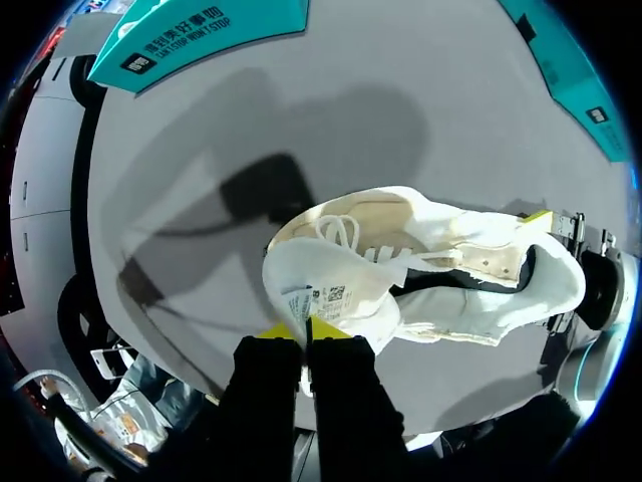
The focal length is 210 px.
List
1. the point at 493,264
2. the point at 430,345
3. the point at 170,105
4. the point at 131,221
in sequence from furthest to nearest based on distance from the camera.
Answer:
the point at 131,221 → the point at 170,105 → the point at 430,345 → the point at 493,264

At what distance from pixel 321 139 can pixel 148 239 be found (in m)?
0.302

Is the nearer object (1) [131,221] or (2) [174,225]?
(2) [174,225]

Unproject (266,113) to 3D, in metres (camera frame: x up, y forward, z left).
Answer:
(0.140, 0.201, 0.053)

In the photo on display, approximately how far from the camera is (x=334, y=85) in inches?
7.15

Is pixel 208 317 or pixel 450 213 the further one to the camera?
pixel 208 317

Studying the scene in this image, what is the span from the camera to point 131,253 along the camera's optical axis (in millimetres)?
289

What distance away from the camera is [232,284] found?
0.243m

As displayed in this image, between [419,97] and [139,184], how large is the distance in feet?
1.374

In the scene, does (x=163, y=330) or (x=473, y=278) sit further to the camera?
(x=163, y=330)

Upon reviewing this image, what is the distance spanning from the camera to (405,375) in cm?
21.6

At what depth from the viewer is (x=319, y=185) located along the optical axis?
0.203 metres

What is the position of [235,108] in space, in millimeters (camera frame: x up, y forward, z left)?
(157, 207, 94)

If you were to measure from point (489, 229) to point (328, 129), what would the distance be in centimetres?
19.3

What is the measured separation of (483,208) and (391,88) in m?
0.158

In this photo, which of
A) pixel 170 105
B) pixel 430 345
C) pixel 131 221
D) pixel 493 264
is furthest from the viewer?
pixel 131 221

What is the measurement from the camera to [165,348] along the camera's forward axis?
31.1 cm

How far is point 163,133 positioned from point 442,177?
379mm

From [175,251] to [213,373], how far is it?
0.713 ft

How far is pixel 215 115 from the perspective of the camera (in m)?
0.213

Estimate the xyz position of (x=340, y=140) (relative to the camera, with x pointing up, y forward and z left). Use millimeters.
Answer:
(98, 192, -26)

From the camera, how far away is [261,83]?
0.196m

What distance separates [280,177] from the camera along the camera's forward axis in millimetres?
210
